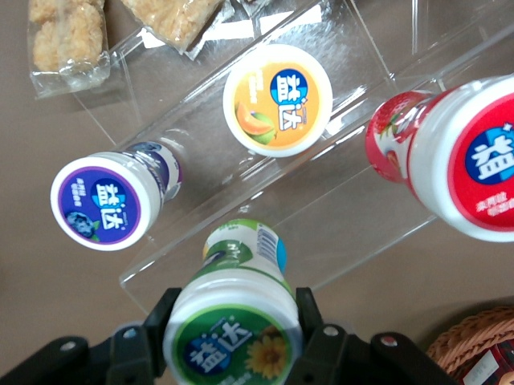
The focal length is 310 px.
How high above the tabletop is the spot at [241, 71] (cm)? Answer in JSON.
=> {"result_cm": 17.1}
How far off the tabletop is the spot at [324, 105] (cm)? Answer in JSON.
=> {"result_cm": 17.0}
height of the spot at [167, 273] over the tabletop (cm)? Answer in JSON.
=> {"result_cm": 14.7}
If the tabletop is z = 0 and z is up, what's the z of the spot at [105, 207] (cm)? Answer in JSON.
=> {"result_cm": 17.2}
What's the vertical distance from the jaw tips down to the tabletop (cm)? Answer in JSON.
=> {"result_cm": 19.4}
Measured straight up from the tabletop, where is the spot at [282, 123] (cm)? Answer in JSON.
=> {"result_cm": 17.1}
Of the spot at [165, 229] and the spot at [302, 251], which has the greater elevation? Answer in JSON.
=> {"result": "spot at [302, 251]"}
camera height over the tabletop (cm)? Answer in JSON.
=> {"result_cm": 33.0}
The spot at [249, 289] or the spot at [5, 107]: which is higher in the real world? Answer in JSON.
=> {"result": "spot at [249, 289]"}
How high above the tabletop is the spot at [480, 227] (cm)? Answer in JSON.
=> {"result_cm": 23.3}
